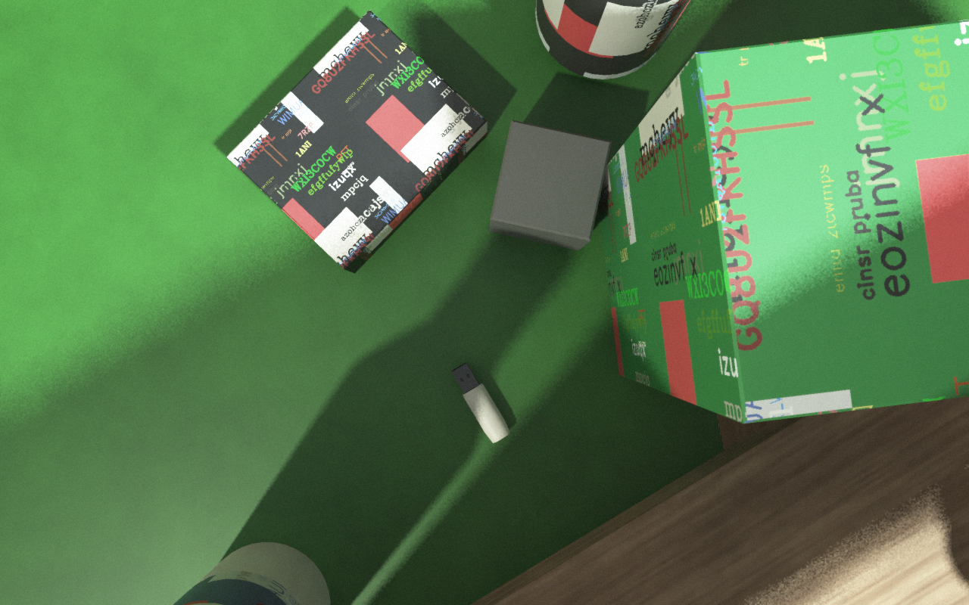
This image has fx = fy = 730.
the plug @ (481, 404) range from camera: 0.336 meters.
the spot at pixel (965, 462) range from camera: 0.327 meters.
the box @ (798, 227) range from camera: 0.180 meters.
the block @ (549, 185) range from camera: 0.305 meters.
